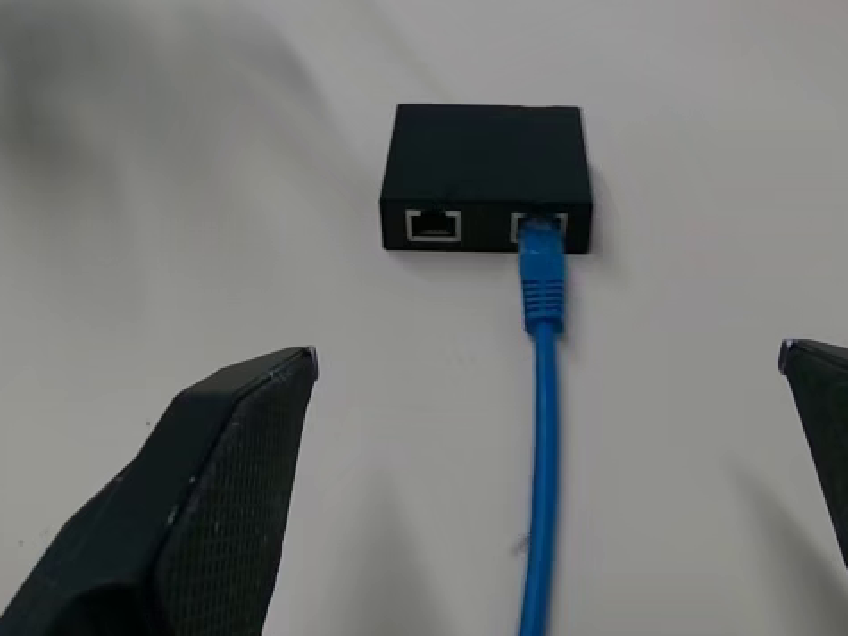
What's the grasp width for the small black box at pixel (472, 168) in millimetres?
54 mm

